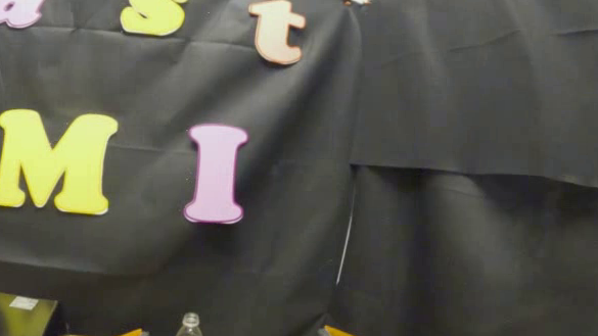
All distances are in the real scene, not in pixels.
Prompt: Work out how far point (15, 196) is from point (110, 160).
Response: approximately 28.8 centimetres

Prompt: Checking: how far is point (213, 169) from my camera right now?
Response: approximately 84.0 centimetres

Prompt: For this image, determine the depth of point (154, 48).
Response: approximately 81.1 centimetres

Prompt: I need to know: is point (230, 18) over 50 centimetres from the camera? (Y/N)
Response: Y

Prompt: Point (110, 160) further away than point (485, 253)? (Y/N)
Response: Y

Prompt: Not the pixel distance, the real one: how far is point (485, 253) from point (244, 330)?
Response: approximately 70.0 centimetres

